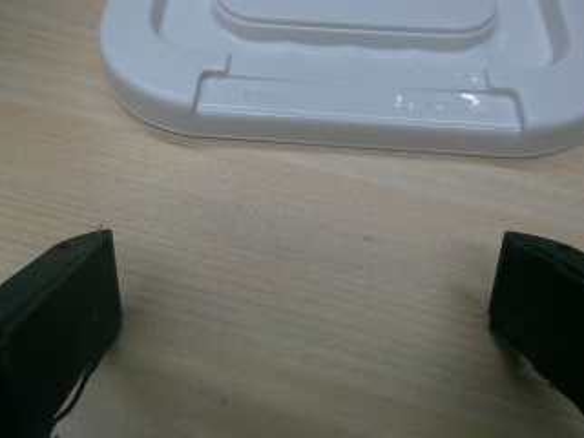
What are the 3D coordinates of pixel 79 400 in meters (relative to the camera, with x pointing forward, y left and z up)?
(0.086, 0.048, -0.041)

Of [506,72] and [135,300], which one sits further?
[506,72]

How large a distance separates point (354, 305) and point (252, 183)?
0.146 ft

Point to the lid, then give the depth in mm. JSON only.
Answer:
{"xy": [365, 70], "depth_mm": 128}

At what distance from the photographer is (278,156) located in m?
0.120

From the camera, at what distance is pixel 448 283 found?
10.5 centimetres

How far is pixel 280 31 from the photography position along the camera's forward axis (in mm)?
131

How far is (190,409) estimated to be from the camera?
87 millimetres

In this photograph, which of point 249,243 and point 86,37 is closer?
point 249,243

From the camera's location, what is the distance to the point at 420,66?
5.16 inches

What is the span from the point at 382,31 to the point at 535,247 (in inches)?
3.40

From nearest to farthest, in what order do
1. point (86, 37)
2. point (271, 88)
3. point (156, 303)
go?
point (156, 303) < point (271, 88) < point (86, 37)

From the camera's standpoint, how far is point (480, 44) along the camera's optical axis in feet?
0.451

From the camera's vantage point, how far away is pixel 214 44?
0.433 feet

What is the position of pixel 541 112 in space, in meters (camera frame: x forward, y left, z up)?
(0.117, -0.071, 0.030)

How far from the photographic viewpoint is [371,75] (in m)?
0.127

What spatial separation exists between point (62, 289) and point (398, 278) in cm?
7.8
